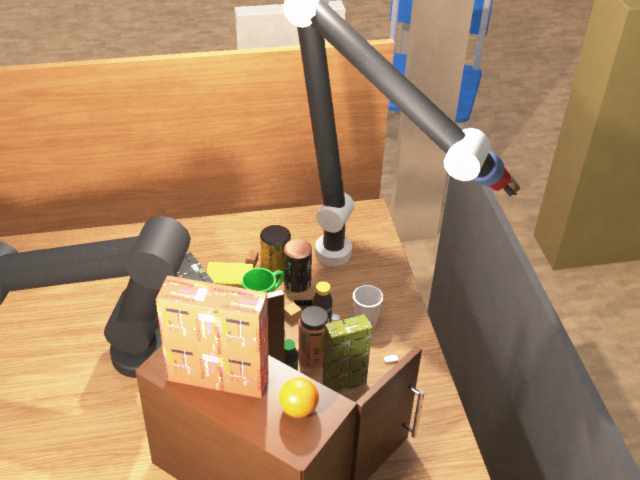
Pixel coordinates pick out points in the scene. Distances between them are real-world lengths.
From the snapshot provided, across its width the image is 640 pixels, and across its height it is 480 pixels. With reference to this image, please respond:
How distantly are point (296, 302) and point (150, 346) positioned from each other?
1.186 feet

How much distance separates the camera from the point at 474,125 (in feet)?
14.010

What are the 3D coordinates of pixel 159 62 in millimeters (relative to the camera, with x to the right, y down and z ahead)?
(-380, -420, 2058)

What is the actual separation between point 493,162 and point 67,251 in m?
0.855

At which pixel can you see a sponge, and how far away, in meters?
[228, 273], 2.103 meters

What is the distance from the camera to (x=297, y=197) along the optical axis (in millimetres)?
2418

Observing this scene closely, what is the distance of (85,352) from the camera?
194.3cm

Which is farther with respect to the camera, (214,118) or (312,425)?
(214,118)

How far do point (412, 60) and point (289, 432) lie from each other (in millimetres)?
1877

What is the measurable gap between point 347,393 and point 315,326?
0.169m

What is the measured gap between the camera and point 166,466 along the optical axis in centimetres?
170.6

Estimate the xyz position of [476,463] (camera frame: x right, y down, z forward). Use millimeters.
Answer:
(316, 452, 1759)

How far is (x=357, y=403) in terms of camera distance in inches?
59.54

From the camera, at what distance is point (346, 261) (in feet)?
7.130

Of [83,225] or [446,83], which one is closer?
[83,225]

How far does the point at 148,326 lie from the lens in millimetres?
1814

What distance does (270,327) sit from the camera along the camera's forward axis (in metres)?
1.750

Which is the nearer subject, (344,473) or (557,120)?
(344,473)
